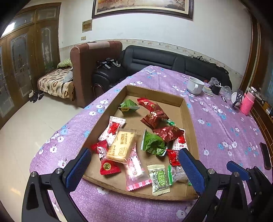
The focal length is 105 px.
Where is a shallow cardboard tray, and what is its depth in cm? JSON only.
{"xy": [181, 100], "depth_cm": 32.7}
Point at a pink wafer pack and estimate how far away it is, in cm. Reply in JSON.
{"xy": [136, 171], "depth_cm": 15.2}
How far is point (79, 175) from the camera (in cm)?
7.3
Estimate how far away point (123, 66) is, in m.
1.493
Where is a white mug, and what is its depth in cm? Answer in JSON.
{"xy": [194, 85], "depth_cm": 40.7}
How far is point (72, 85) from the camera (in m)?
1.218
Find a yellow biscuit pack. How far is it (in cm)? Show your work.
Position in the image: (120, 147)
Edge pixels: (113, 140), (132, 149)
Size in the image = sqrt((132 - 113)^2 + (149 - 140)^2) = 21 px
True size ≈ 3.8 cm
Depth = focal length * true size / size in the image = 105 * 3.8 / 21 = 19.0 cm
